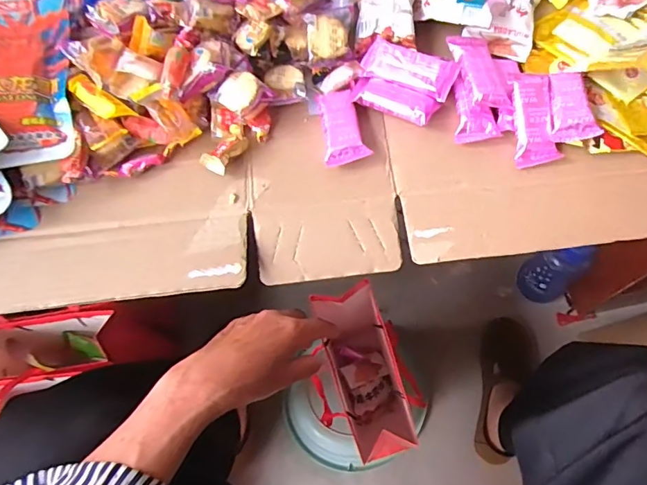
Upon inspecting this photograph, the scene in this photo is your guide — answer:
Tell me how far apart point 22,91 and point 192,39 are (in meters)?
0.163

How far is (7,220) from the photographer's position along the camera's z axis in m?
0.457

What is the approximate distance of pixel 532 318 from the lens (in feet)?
2.782

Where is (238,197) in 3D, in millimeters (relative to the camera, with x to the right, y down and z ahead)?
(-77, -43, 448)

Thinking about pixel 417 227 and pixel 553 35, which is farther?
pixel 553 35

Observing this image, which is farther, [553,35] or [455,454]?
[455,454]

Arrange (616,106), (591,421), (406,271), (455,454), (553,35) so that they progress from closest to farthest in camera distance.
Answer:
(591,421) → (616,106) → (553,35) → (455,454) → (406,271)

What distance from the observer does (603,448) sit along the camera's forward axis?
1.119 ft

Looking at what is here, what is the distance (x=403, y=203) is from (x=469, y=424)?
530 millimetres

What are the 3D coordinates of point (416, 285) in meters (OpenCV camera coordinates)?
(0.190, 0.086, 0.889)

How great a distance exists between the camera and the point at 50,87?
0.478 metres

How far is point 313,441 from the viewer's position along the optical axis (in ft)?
2.483

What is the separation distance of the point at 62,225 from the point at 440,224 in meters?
0.359

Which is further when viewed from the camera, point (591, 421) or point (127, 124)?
point (127, 124)

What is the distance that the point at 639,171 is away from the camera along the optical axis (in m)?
0.414

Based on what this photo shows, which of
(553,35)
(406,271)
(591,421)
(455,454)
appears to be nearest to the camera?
(591,421)

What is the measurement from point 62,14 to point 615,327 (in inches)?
34.26

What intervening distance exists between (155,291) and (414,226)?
24.0 cm

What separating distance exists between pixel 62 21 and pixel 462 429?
2.642 feet

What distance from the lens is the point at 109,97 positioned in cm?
45.8

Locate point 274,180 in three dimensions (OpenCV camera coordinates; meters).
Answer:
(-0.045, -0.060, 0.454)

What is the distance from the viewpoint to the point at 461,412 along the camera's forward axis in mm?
783

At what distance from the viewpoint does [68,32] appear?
1.666 ft
